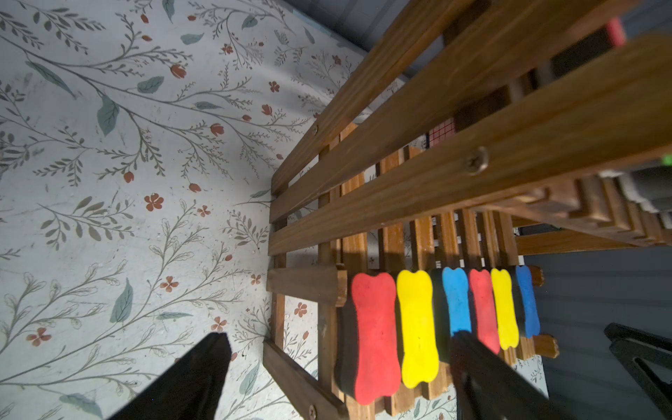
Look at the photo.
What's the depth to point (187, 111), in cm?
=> 27.2 cm
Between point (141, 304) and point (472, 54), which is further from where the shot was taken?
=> point (141, 304)
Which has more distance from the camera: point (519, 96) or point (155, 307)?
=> point (155, 307)
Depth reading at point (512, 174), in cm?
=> 6.6 cm
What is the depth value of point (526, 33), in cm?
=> 6.8 cm
